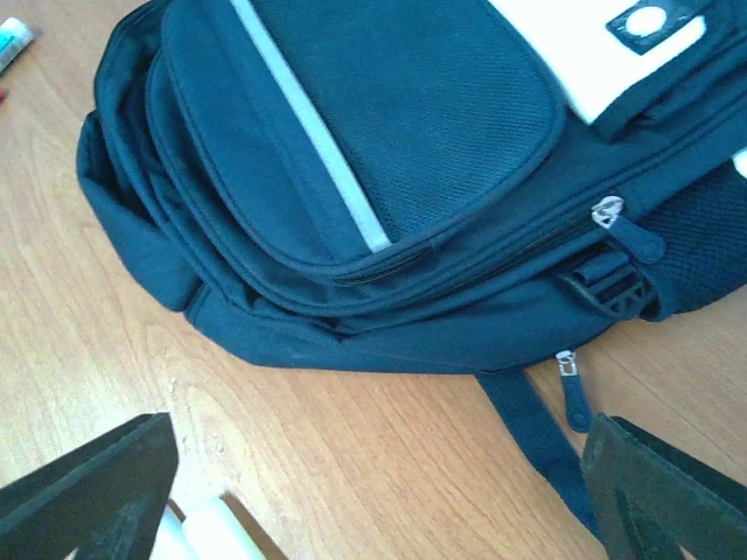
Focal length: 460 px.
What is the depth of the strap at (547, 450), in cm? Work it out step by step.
Real size ≈ 2.2 cm
Endpoints: (530, 461), (565, 439)
Size in the image = √((565 - 530)² + (461 - 439)²) = 41 px
Distance from the camera = focal length × real size / size in the image = 460 × 2.2 / 41 = 24.7 cm
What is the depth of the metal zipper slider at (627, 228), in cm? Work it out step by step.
Real size ≈ 3.9 cm
Endpoints: (600, 201), (658, 259)
Size in the image = √((658 - 600)² + (259 - 201)²) = 82 px
Distance from the camera = focal length × real size / size in the image = 460 × 3.9 / 82 = 21.9 cm
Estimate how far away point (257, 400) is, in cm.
26.0
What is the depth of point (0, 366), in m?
0.282
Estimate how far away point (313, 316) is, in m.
0.222
